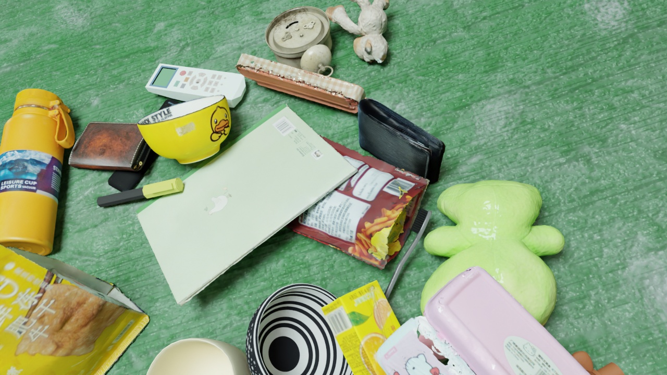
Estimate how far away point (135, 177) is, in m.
0.664
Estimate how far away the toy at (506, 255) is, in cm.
50.0
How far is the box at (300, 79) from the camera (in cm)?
64.4
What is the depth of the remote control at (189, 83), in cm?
69.7
